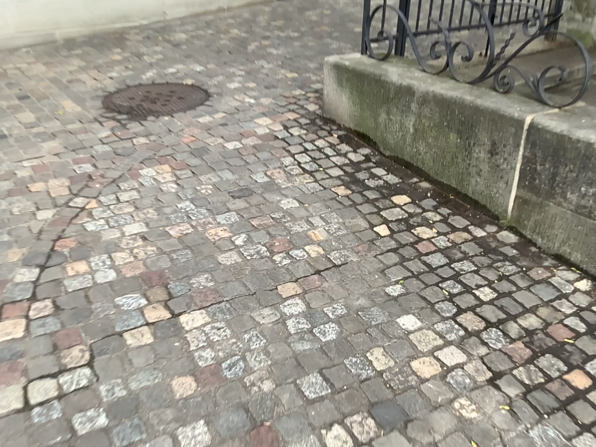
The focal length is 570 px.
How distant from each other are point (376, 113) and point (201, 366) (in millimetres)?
2047

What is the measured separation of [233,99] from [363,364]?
107 inches

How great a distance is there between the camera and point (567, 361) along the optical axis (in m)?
2.00

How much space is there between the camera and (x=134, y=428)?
65.9 inches

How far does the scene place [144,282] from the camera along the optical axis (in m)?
2.29

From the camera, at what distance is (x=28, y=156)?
330cm

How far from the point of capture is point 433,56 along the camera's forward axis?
429 cm

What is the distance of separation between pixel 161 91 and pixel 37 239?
209 cm

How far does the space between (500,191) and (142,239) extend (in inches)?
67.1

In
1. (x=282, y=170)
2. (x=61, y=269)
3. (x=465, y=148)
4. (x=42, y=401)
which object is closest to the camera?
(x=42, y=401)

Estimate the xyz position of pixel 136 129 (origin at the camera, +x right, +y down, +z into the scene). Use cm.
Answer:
(-103, -60, 369)

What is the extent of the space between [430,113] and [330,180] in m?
0.64

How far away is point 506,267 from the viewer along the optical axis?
2.51 m

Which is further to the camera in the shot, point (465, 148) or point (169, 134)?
point (169, 134)

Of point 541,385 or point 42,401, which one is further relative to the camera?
point 541,385

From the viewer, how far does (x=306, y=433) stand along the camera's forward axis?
1683mm

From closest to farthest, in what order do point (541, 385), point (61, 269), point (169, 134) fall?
point (541, 385) < point (61, 269) < point (169, 134)

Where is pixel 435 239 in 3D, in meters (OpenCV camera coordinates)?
(0.65, 0.08, 2.67)

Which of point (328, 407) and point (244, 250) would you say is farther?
point (244, 250)

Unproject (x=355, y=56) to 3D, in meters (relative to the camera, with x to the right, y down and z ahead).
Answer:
(0.37, -1.07, 3.68)

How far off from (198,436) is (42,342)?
0.70m

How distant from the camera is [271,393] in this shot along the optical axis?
5.96 feet

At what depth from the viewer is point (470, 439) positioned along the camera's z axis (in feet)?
5.54
